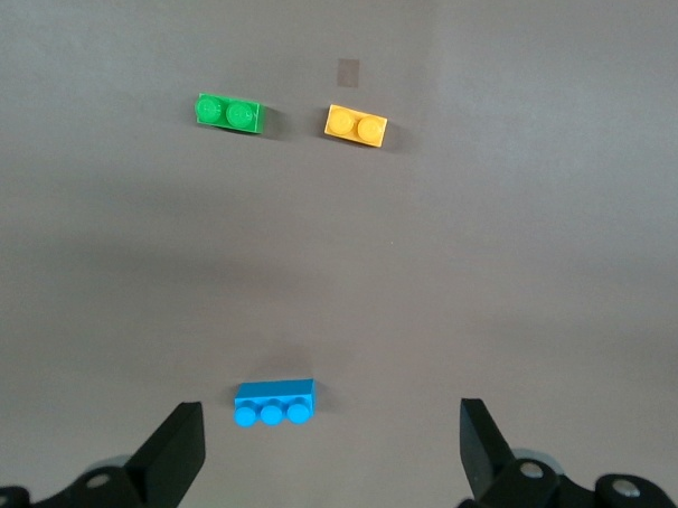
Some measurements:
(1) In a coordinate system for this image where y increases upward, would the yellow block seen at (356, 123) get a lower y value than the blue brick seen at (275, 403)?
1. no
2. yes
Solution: 1. no
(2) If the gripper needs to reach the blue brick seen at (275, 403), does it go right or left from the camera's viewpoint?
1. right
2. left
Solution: 2. left
